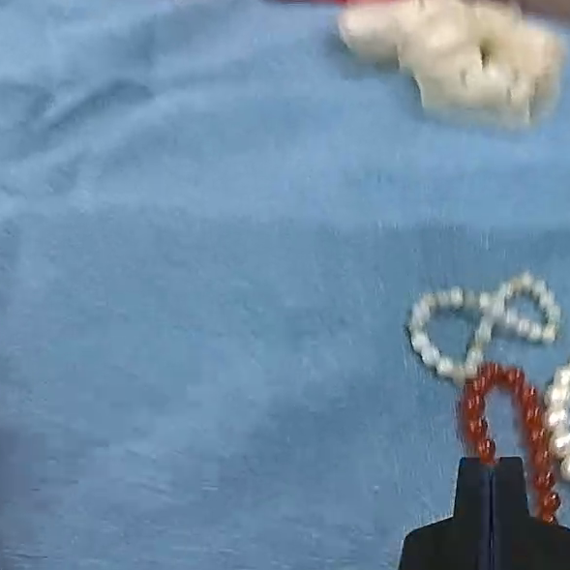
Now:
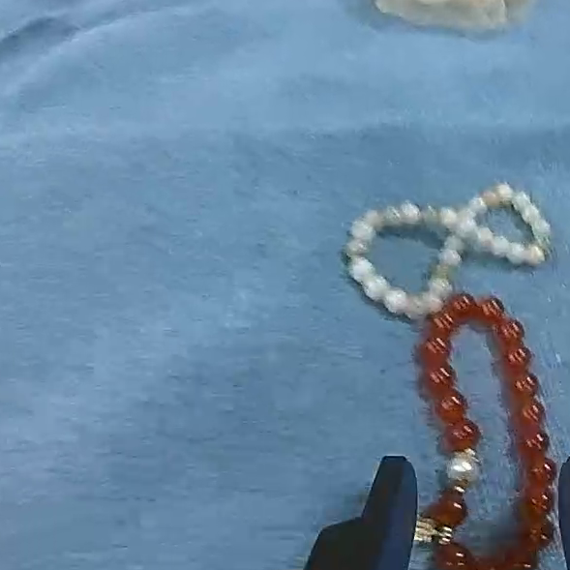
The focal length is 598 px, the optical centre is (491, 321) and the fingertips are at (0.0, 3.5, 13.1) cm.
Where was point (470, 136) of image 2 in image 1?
[500, 232]
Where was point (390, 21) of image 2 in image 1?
[433, 118]
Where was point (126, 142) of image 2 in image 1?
[213, 213]
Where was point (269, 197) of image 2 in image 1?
[344, 277]
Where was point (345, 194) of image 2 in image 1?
[405, 279]
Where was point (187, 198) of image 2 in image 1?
[275, 271]
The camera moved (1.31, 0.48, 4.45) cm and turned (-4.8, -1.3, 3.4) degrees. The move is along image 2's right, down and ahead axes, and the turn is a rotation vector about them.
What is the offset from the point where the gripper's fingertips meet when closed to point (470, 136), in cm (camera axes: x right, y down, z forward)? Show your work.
In image 1: (500, 232)
Lens distortion: too large to triangulate
Estimated depth ≈ 18.4 cm
Right of the camera ≈ -0.7 cm
Down from the camera ≈ -5.9 cm
From the fingertips = (right, down, depth) − fingertips = (-0.7, -5.9, 18.4) − (0.0, 3.5, 13.1) = (-0.7, -9.4, 5.3) cm
Between the fingers? no
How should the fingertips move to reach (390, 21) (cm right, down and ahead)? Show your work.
In image 1: (433, 118)
Lens distortion: too large to triangulate
Estimated depth ≈ 22.0 cm
Right of the camera ≈ -4.1 cm
Down from the camera ≈ -12.3 cm
From the fingertips = (right, down, depth) − fingertips = (-4.1, -12.3, 22.0) − (0.0, 3.5, 13.1) = (-4.1, -15.8, 8.9) cm
Between the fingers? no
